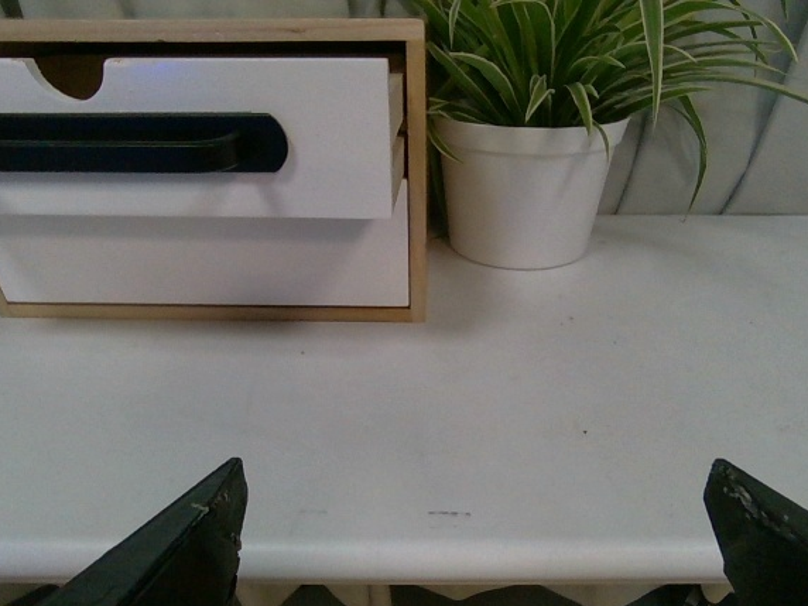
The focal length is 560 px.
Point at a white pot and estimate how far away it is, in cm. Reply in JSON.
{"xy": [523, 187], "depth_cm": 48.1}
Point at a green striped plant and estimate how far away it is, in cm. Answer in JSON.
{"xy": [520, 62], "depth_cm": 46.0}
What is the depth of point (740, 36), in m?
0.51
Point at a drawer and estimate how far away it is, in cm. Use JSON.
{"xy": [338, 106], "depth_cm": 27.8}
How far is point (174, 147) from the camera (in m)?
0.27
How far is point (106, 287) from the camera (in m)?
0.44
